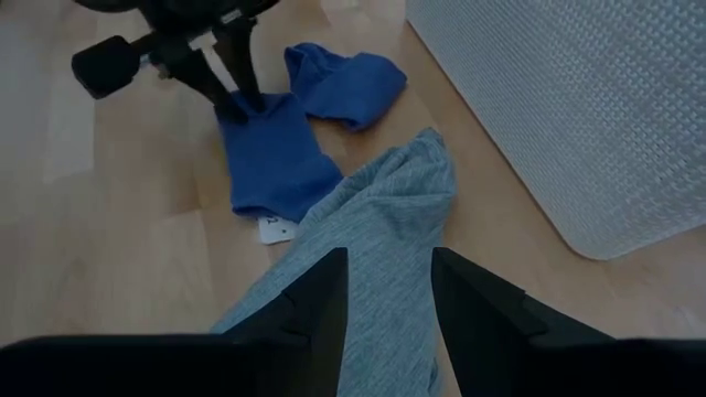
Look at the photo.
Q1. Tell me the along-axis distance from the gripper's tips to the white tag at (274,229).
A) 24.1 centimetres B) 16.0 centimetres C) 7.1 centimetres D) 10.6 centimetres
A1. B) 16.0 centimetres

Q2. Measure the sideways offset of the white tag at (274,229) from the jaws.
A) left 7.5 centimetres B) right 7.5 centimetres
A2. A) left 7.5 centimetres

